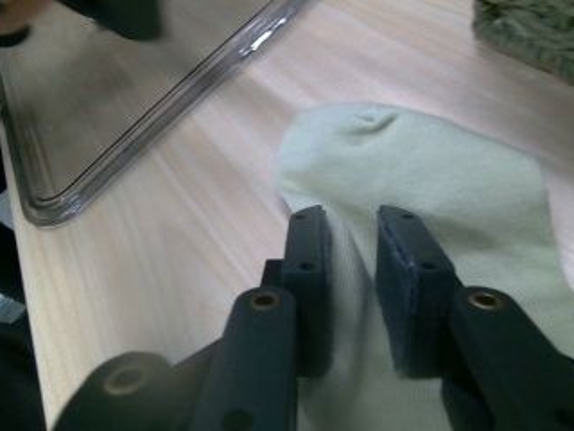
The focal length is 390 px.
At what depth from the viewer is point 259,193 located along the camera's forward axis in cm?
14.5

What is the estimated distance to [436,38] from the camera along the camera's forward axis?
0.14m

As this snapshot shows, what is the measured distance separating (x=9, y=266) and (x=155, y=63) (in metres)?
0.32

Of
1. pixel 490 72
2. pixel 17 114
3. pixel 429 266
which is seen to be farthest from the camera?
pixel 17 114

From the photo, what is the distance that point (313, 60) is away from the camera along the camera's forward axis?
0.16m

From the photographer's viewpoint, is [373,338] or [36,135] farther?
[36,135]

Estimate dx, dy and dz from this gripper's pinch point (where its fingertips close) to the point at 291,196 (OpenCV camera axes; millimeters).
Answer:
(-16, -12, 9)

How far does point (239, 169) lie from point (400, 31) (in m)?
0.08

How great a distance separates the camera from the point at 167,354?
0.13 meters

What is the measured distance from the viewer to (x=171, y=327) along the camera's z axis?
0.447 feet

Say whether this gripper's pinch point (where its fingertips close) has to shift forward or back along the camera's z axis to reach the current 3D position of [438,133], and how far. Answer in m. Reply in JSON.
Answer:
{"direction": "back", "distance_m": 0.019}

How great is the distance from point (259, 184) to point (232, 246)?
26 millimetres

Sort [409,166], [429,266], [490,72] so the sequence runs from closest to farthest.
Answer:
[429,266], [409,166], [490,72]

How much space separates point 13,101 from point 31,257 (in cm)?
15.1

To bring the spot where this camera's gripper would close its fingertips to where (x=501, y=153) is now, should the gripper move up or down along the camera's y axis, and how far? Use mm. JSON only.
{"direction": "up", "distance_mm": 20}

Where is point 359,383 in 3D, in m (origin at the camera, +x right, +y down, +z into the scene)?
(0.016, 0.036, 0.082)

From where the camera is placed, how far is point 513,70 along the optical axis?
0.387 ft

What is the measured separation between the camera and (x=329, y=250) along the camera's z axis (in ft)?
0.31

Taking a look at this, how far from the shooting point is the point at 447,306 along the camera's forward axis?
6.6 centimetres

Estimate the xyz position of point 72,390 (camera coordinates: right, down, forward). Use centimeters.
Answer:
(-7.6, 6.2, 14.4)

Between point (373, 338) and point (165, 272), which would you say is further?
point (165, 272)

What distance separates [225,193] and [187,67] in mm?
88

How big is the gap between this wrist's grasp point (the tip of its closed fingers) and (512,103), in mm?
65

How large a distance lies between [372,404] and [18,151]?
244 mm

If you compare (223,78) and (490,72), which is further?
(223,78)

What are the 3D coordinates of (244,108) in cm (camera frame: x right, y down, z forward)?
(-1.8, -4.6, 17.0)

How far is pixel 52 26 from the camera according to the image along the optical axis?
0.32 meters
